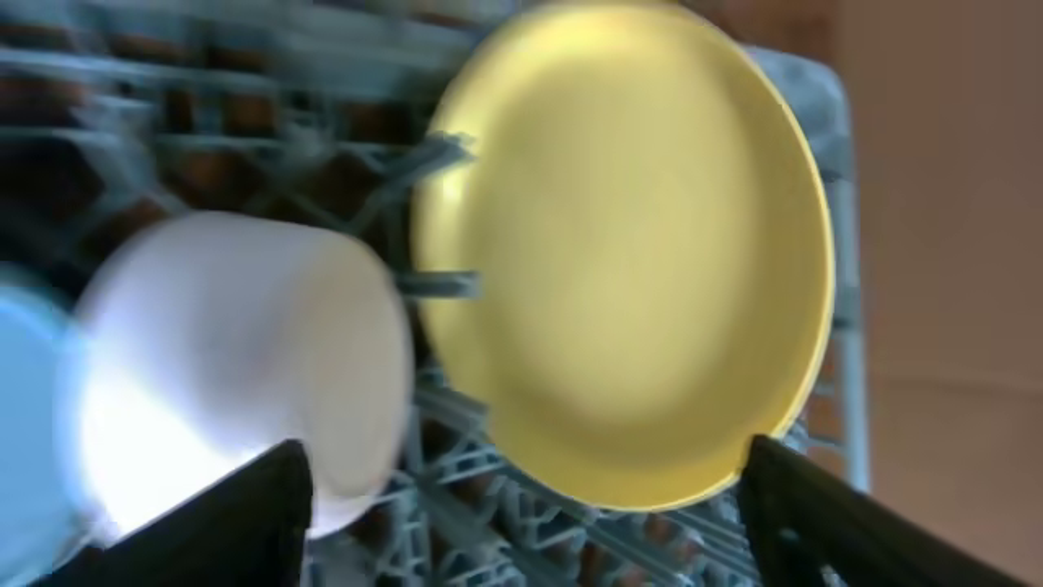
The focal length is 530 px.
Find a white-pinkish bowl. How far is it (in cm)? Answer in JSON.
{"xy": [228, 383], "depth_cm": 14.2}
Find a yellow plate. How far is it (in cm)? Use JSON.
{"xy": [628, 245], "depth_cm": 22.8}
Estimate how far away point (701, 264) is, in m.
0.212
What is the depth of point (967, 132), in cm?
42.9
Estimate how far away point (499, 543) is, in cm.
30.1
